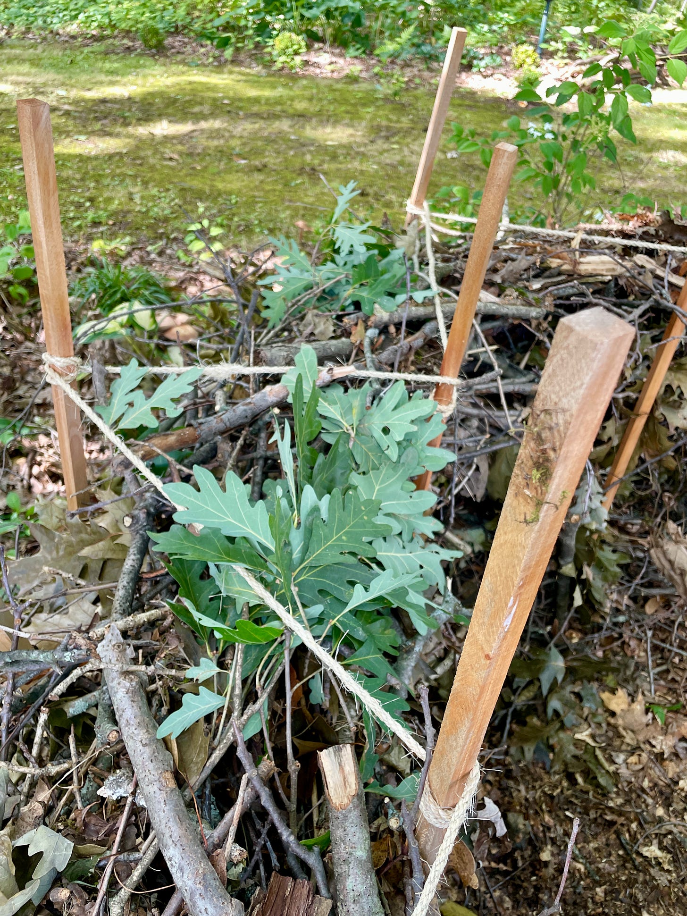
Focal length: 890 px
Q1. Would the dead branch at (278, 818) be farther from the viewpoint than the point at (162, 655)?
A1. nope

Q2. Would the point at (540, 530) be farther from the viewpoint than the point at (54, 780)?
A2. nope

Q3. Distance between the point at (54, 780) and the dead branch at (278, 818) please
A3. 224mm

Q4. Give me the depth of the point at (251, 458).
A4. 1063mm

Q5. What is the direct line distance between the point at (162, 655) and the point at (251, 458)?
A5. 289mm

